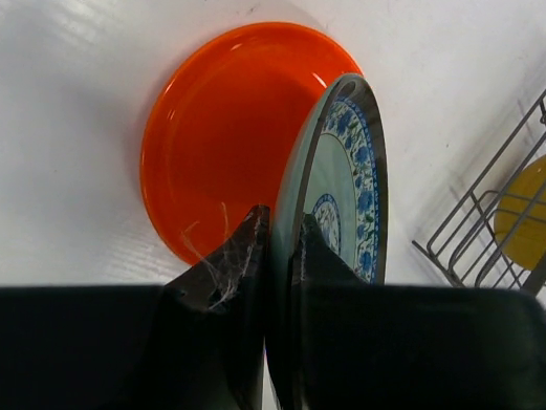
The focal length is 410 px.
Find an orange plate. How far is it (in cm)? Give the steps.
Location: (227, 117)
Opposite edges: (160, 236), (297, 26)
Size in the image = √((297 − 160)² + (236 − 26)²) = 251 px
Real size ≈ 13.5 cm
Distance = focal length × real size ÷ size in the image = 410 × 13.5 ÷ 251 = 22.1 cm
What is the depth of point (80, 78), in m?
0.185
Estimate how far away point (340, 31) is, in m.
0.253
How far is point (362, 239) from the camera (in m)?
0.234
